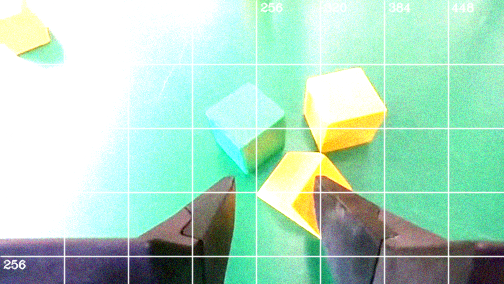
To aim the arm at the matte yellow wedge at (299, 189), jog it 0.01 meters right and 0.00 meters down.
